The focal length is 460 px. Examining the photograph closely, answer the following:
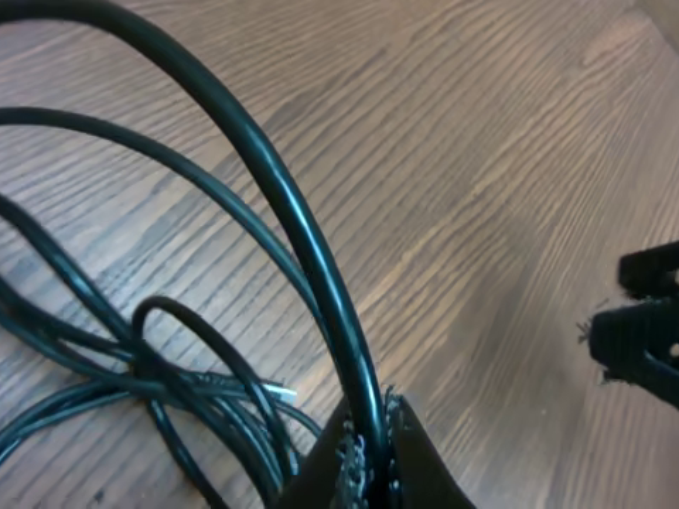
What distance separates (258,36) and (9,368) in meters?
0.23

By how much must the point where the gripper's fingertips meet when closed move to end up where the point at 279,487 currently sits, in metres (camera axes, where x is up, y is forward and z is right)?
(-0.065, 0.103, -0.033)

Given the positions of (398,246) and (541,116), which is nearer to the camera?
(398,246)

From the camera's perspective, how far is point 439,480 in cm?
6.0

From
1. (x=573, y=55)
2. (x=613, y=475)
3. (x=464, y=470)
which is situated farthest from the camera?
(x=573, y=55)

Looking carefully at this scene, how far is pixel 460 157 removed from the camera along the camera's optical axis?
13.40 inches

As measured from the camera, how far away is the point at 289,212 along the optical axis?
7.8 centimetres

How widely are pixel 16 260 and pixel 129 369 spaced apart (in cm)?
6.5

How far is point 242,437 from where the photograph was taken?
20.0cm

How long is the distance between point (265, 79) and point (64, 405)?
0.20 m

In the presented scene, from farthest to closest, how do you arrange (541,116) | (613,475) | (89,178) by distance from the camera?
(541,116) → (613,475) → (89,178)

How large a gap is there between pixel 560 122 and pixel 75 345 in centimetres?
42.0

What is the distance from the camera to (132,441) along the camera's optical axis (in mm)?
197

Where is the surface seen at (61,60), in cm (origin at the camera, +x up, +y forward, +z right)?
(9.6, 24.0, -13.7)

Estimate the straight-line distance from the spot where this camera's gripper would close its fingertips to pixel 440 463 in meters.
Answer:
0.03

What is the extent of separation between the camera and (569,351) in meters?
0.32

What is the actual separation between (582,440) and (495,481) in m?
0.08

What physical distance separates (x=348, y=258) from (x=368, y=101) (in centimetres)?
12.0

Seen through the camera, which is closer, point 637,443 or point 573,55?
point 637,443

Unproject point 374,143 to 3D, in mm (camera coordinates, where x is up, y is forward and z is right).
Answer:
(75, 309, 24)

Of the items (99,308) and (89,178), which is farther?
(89,178)

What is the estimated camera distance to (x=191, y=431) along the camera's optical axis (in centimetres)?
20.7

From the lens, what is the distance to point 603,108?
464 mm

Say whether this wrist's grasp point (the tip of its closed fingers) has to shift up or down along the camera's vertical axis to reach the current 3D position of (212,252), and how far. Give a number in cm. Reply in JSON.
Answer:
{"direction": "up", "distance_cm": 3.5}

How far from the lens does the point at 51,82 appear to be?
0.23m

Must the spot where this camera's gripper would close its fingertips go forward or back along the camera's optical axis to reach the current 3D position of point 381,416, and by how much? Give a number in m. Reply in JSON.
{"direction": "back", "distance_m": 0.017}

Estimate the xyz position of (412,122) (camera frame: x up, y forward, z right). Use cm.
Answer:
(9.6, 33.1, 5.3)
